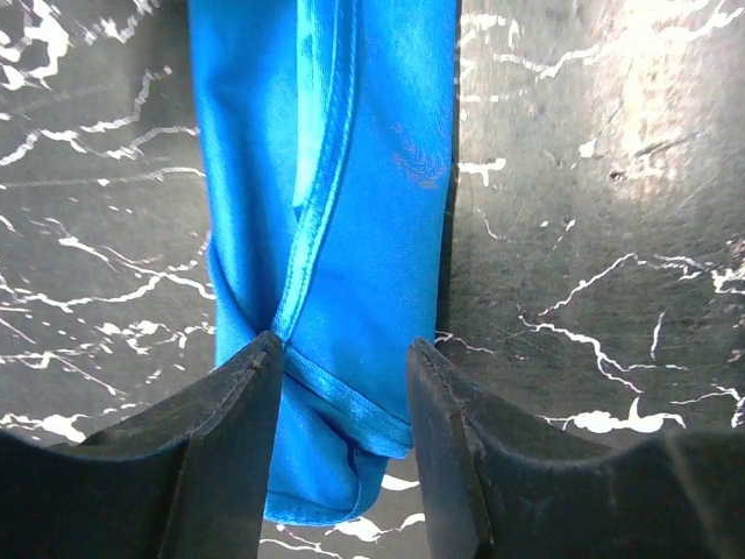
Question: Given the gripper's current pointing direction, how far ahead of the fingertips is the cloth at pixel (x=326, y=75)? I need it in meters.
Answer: 0.070 m ahead.

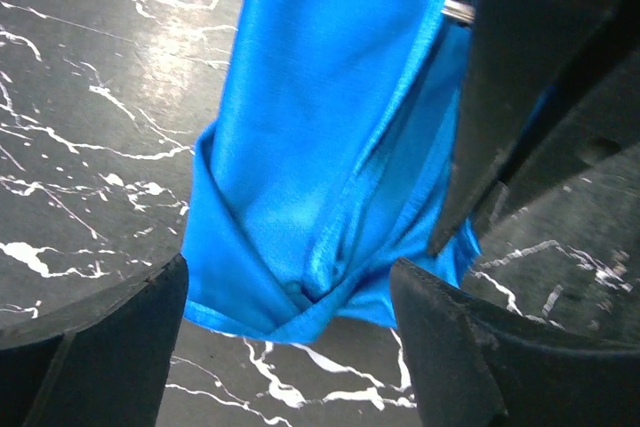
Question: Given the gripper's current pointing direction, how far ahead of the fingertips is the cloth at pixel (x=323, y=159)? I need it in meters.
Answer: 0.054 m ahead.

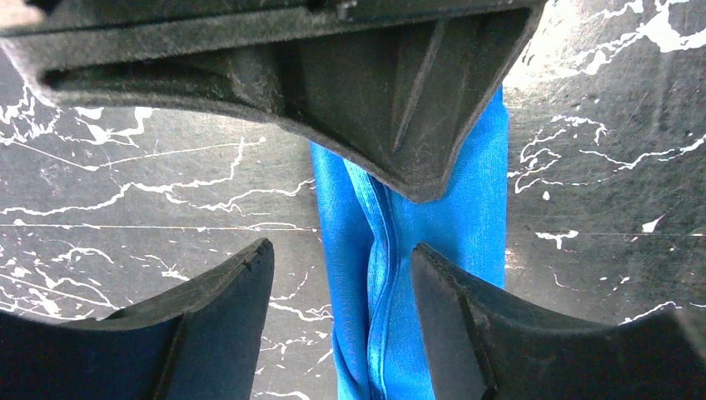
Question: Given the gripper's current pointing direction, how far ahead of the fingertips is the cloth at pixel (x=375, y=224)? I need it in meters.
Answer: 0.005 m ahead.

